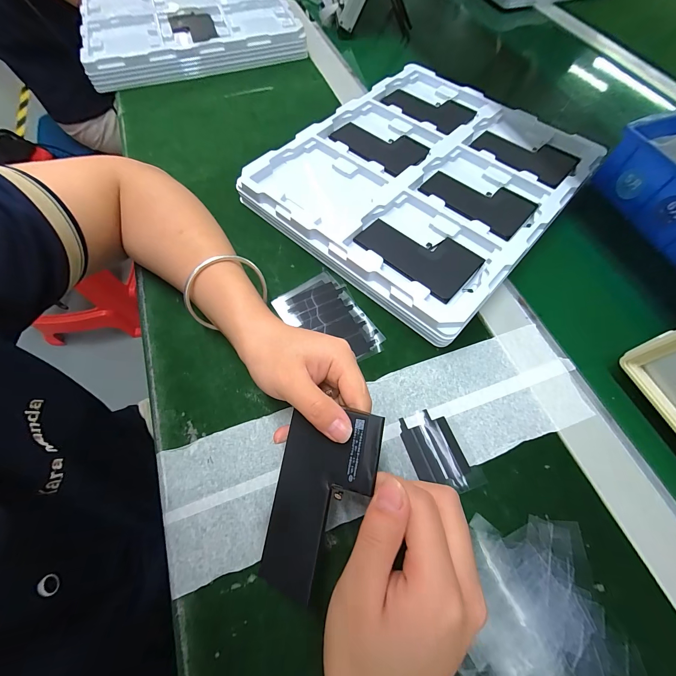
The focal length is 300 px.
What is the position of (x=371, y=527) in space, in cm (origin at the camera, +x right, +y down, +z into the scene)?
(1.5, 8.7, 13.7)

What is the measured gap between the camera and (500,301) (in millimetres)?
288

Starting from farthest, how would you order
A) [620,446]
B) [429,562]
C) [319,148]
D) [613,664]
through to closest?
[319,148] > [620,446] > [613,664] > [429,562]

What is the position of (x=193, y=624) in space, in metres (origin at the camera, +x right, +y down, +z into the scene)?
(-0.090, 0.179, 0.187)

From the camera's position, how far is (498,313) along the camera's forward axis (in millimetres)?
283

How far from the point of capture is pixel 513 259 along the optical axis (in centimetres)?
27.3

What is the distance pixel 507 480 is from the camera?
0.734 ft

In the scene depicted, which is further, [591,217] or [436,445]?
[591,217]

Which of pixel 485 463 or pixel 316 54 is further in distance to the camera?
pixel 316 54

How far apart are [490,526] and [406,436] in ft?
0.264

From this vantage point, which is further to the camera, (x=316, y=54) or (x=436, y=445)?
(x=316, y=54)

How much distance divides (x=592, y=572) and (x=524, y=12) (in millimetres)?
909

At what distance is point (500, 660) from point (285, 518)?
0.153 metres

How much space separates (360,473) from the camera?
171 mm

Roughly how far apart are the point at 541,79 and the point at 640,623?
123.3 cm

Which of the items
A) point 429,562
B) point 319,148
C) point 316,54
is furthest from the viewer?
point 316,54

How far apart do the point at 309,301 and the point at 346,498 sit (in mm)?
173

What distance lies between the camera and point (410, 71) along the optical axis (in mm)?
418

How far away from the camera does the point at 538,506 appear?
0.217 m

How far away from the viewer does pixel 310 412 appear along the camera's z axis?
17.7 centimetres

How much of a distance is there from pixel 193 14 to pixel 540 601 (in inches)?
34.13

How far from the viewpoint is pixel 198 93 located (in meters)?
0.456

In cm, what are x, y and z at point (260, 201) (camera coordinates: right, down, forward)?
(-8.2, -14.6, 31.8)
